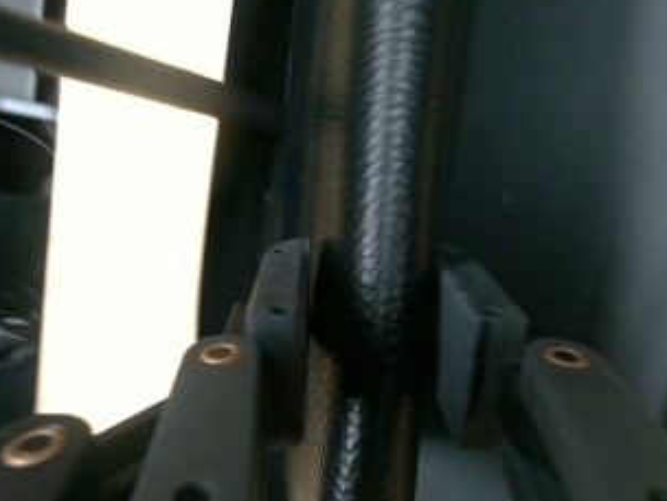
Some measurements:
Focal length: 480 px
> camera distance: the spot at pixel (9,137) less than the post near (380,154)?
Nope
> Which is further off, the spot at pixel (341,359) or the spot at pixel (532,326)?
The spot at pixel (532,326)
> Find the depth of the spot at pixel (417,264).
3.7 inches
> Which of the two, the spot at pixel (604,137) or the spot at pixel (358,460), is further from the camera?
The spot at pixel (604,137)
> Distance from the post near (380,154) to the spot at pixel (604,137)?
2.7 inches
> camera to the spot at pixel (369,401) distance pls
3.6 inches
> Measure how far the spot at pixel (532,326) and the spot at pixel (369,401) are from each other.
2.6 inches
